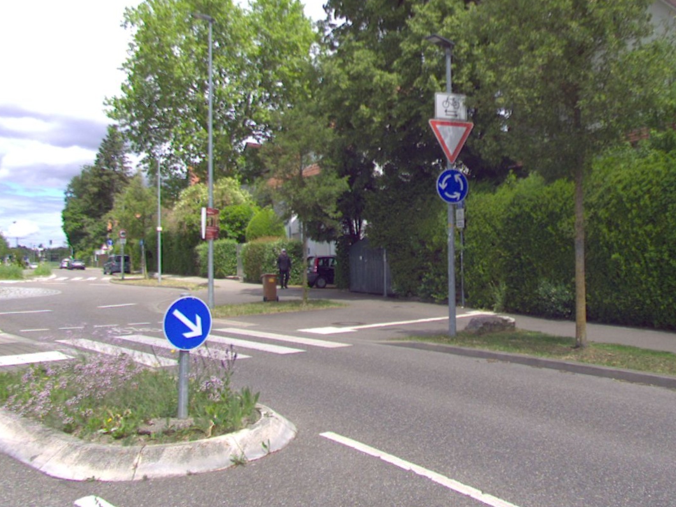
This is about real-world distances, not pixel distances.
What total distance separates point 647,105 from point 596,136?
1.11 m

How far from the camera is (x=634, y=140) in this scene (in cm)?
908

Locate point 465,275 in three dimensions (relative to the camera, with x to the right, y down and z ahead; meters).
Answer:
(3.67, 0.62, 18.03)

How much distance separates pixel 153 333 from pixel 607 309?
9435 mm

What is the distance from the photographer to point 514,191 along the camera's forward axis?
16.4 metres

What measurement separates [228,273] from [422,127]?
21241mm

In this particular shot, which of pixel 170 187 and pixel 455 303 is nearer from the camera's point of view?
pixel 455 303

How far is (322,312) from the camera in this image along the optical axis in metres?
17.6

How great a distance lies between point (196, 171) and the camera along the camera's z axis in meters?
49.1

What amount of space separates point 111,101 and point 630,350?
49725 mm

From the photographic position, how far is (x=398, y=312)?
17.4 meters

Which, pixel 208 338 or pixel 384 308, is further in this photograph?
pixel 384 308

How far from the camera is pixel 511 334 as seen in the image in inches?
478

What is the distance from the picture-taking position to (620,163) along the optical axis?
14.8 meters

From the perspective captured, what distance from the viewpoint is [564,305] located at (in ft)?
47.1

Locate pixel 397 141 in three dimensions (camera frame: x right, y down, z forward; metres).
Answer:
(1.86, -3.37, 19.48)

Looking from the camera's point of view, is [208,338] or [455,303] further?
[455,303]

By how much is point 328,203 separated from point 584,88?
11304mm

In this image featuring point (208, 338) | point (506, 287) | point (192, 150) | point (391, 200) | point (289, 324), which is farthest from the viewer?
point (192, 150)

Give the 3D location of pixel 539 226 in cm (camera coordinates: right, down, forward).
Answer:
(491, -64, 1505)

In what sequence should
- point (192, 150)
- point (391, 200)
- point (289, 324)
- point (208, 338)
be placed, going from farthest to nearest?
1. point (192, 150)
2. point (391, 200)
3. point (289, 324)
4. point (208, 338)

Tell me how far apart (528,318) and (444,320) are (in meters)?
2.07

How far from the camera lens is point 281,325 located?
46.8 ft
